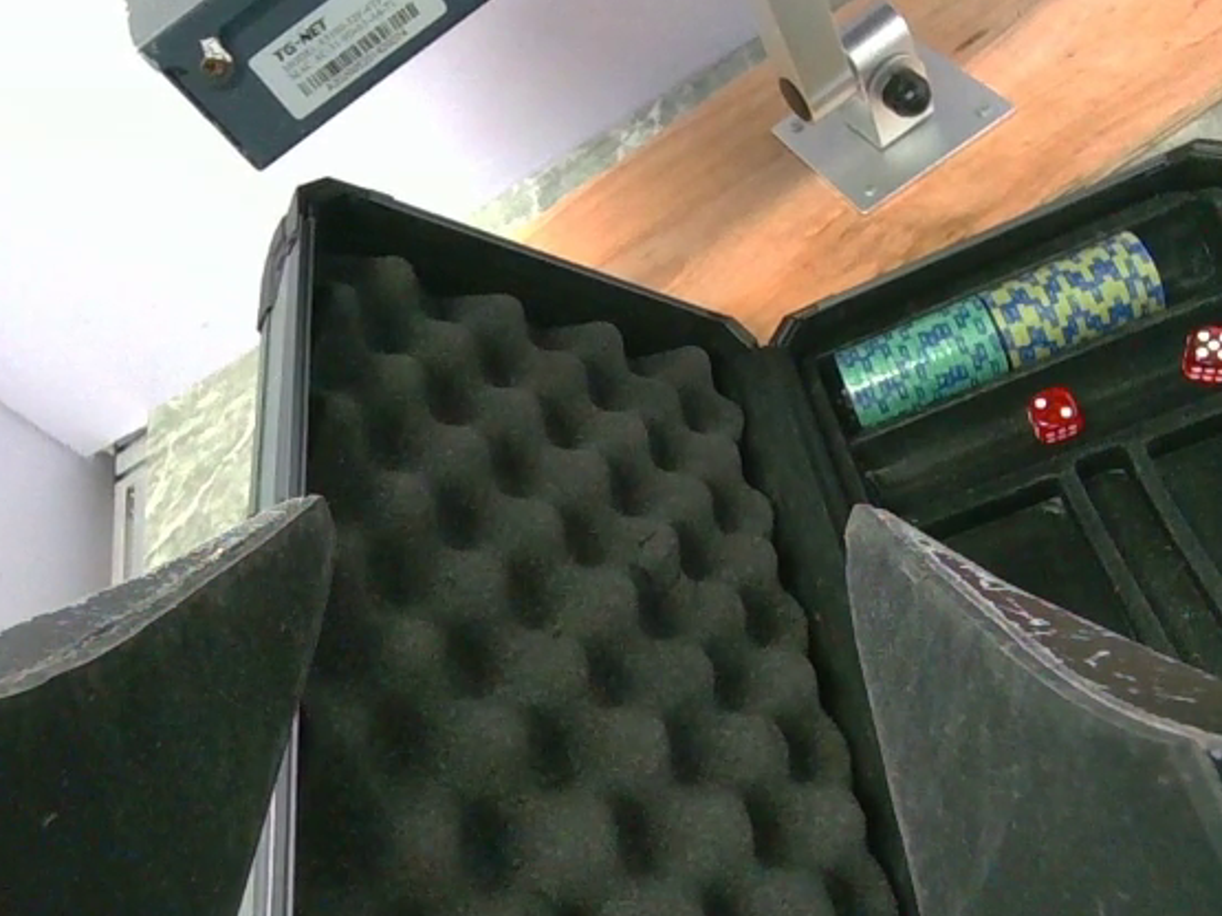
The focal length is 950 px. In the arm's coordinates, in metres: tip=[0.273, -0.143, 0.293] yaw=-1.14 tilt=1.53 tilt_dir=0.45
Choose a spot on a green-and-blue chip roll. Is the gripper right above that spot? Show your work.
Green-and-blue chip roll: at (923, 362)
Going straight down, the gripper lands at: (853, 826)
Gap right in the image ≈ 0.053 m
Gap up in the image ≈ 0.190 m
Image right, in the arm's axes = (cos(yaw), sin(yaw)) = (cos(-1.14), sin(-1.14)) = (0.418, -0.909)
Image up, in the arm's axes = (-sin(yaw), cos(yaw)) = (0.909, 0.418)
Move = gap right × image right + gap up × image up = 0.053 × (0.418, -0.909) + 0.190 × (0.909, 0.418) = (0.195, 0.031) m
Goal = tip + move = (0.273, -0.143) + (0.195, 0.031) = (0.468, -0.112) m
Distance to move = √(0.195² + 0.031²) = 0.197 m
Lined up (within 0.02 m)? 0.197 ≥ 0.02, so no
